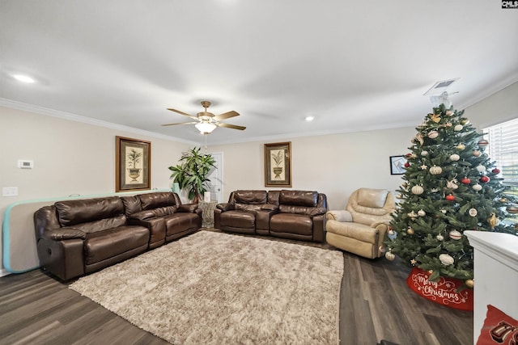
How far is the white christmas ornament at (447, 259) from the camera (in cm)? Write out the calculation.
Edges: (439, 259), (454, 259)
Actual size ≈ 14.9 cm
Size in pixels = 454 - 439 = 15 px
Focal length ≈ 180 px
Depth = focal length × actual size / size in pixels = 180 × 14.9 / 15 = 178.8 cm
